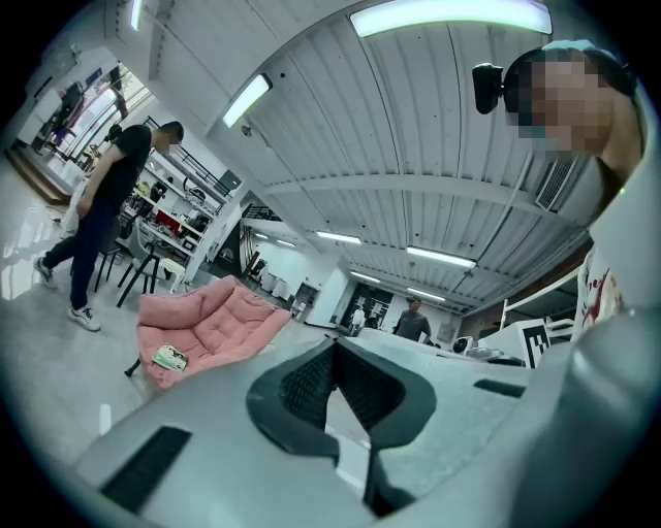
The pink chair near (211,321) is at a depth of 87.3 centimetres.
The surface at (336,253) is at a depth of 517.3 centimetres.
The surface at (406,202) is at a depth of 226.7 centimetres.
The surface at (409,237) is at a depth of 302.7 centimetres.
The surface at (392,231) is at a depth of 310.9 centimetres.
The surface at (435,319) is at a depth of 467.8 centimetres.
